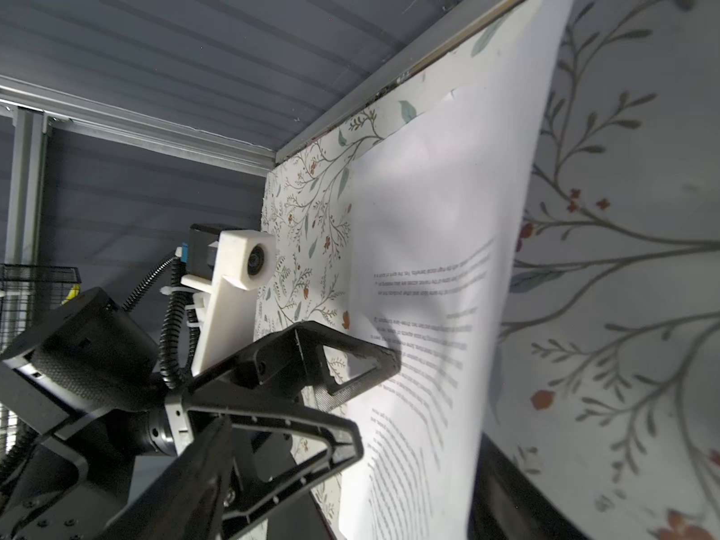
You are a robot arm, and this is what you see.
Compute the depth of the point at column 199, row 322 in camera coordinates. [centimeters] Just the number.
19.0
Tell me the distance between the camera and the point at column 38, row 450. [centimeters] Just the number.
19.5
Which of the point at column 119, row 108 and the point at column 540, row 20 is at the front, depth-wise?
point at column 540, row 20
